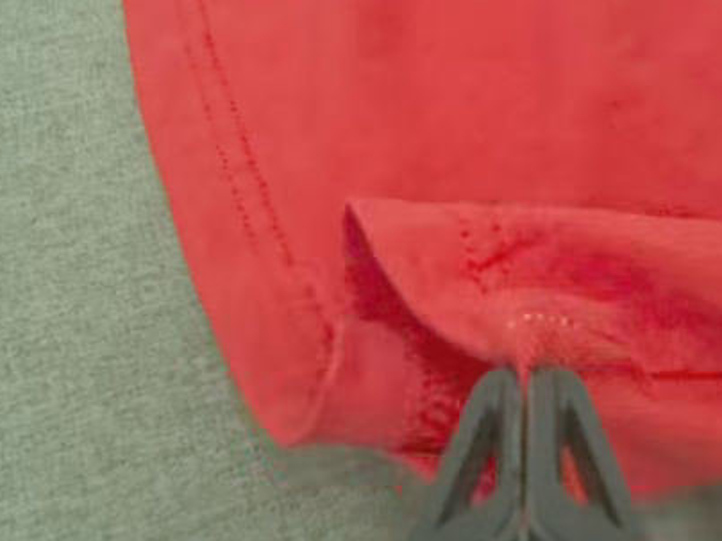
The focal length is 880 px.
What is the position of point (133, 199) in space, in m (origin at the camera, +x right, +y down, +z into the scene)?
(-0.042, -0.013, 0.176)

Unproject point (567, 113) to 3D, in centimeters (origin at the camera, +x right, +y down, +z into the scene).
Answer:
(4.1, -3.1, 17.2)

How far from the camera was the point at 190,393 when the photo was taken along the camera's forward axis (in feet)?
0.50

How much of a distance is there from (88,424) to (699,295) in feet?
0.33

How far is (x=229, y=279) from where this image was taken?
0.516ft

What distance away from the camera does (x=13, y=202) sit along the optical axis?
179mm

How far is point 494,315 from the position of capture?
11.8cm

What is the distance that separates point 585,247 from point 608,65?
0.234ft

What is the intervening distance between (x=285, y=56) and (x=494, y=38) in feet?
0.14

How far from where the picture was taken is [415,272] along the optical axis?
12.1 centimetres

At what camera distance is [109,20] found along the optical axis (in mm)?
206

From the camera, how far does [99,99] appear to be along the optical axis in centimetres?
19.2

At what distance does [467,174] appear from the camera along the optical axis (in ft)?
0.55

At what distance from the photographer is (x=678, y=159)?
164 mm

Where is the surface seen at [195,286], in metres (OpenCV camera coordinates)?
(-0.029, 0.003, 0.163)
